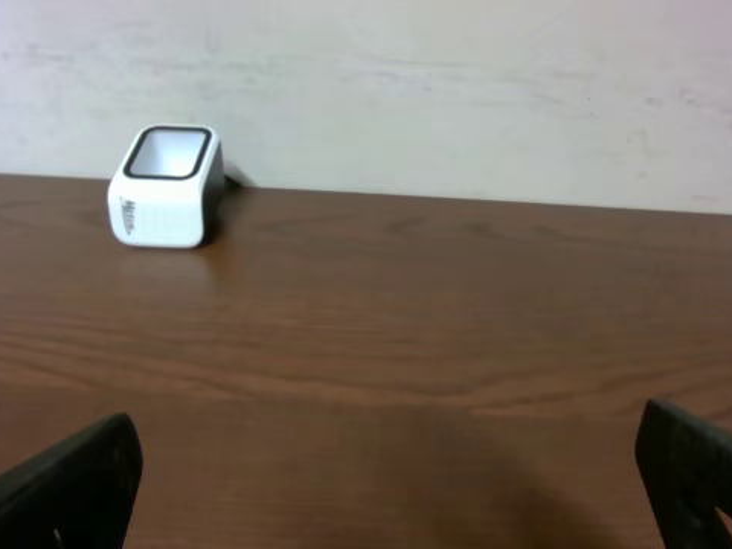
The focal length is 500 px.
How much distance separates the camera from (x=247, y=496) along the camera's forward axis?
0.857ft

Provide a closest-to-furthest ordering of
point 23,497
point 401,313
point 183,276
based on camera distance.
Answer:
point 23,497
point 401,313
point 183,276

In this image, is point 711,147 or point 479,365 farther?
point 711,147

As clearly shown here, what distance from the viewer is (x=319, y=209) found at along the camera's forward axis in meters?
0.569

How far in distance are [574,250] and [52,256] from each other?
19.96 inches

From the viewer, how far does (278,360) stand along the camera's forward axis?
35.2cm

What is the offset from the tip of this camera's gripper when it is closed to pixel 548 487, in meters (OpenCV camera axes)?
(0.098, 0.083, 0.175)

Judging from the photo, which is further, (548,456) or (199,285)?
(199,285)

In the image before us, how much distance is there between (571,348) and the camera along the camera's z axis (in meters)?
0.371

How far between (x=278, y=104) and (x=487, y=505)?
469 millimetres

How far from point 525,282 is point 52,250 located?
44.4cm

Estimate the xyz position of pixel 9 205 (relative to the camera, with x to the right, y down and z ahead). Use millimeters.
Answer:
(-395, -77, 554)

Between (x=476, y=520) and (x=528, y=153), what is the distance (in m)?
0.443

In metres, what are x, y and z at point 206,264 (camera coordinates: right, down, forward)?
(-0.146, -0.009, 0.459)

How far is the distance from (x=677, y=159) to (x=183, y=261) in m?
0.562

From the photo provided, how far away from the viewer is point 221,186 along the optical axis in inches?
21.55

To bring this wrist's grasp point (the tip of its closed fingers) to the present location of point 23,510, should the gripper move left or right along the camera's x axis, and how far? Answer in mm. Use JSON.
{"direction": "left", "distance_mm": 47}

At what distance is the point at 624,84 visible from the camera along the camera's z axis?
53.2 cm

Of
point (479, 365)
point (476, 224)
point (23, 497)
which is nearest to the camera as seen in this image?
point (23, 497)

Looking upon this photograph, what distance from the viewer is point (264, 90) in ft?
1.833

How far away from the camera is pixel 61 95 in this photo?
1.885 ft

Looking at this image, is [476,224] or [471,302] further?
[476,224]

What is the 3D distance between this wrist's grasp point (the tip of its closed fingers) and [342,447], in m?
0.206

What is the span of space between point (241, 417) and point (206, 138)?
314mm

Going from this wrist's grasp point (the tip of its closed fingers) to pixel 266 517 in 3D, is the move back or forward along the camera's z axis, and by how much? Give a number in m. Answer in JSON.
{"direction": "forward", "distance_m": 0.157}

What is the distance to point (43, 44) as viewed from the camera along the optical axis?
54.8 centimetres

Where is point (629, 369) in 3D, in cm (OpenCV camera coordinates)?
(19.1, 6.9, 35.2)
